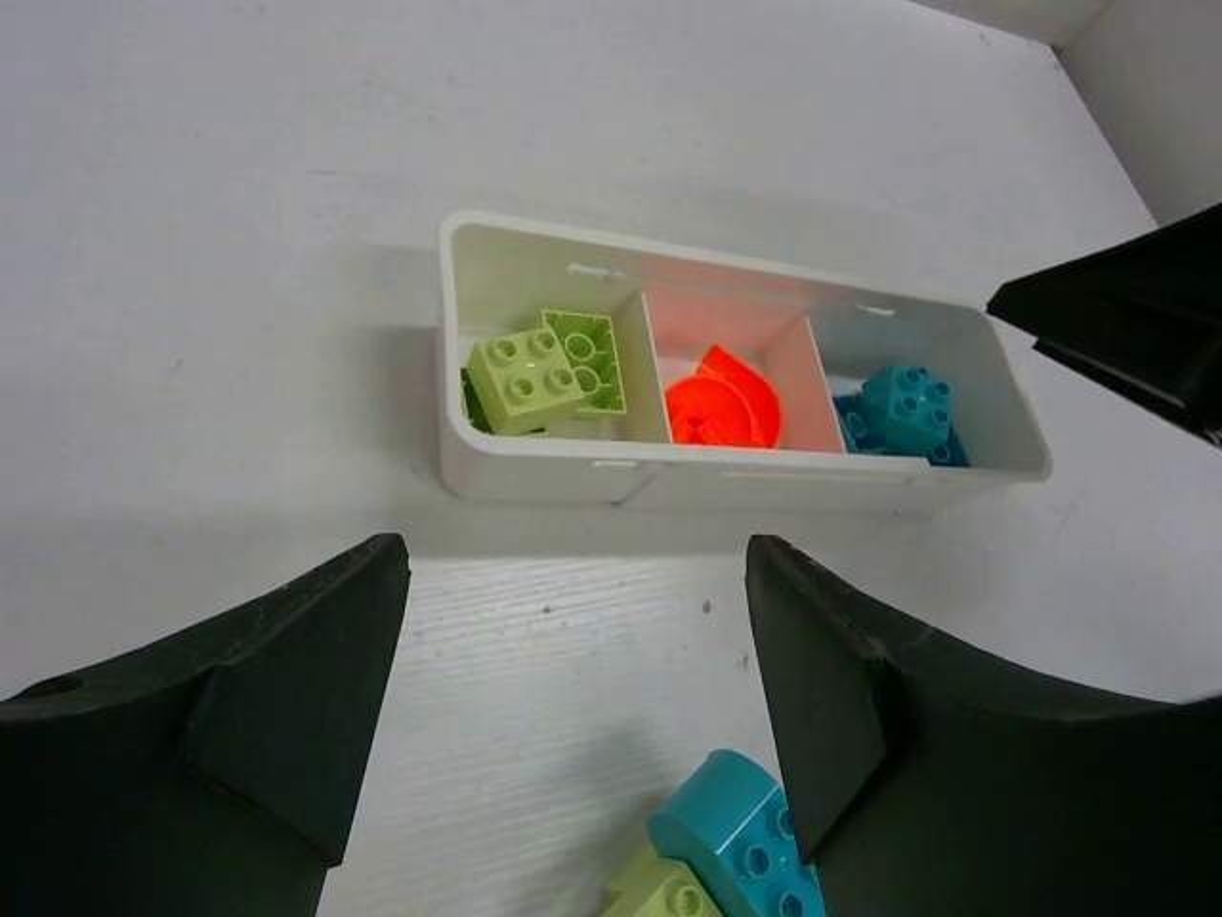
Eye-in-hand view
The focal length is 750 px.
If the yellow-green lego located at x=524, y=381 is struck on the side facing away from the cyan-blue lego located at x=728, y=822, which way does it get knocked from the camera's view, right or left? right
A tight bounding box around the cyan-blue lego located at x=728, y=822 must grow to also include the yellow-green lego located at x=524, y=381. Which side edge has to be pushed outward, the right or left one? left
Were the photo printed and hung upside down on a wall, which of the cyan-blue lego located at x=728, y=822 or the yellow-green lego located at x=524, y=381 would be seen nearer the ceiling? the cyan-blue lego
